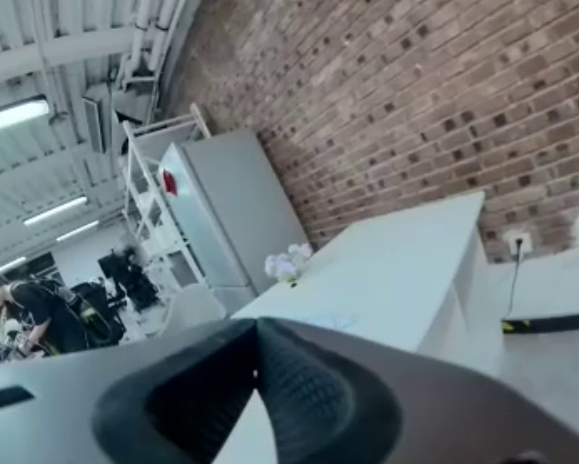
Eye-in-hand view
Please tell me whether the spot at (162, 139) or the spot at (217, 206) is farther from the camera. spot at (162, 139)
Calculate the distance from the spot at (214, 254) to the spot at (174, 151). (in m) 0.6
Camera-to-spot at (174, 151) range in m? 1.2
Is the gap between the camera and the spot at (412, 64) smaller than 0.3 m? No
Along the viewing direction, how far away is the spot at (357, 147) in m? 1.2
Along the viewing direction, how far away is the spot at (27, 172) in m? 2.3
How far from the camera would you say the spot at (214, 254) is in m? 1.4
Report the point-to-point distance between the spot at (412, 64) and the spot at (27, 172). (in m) 4.3
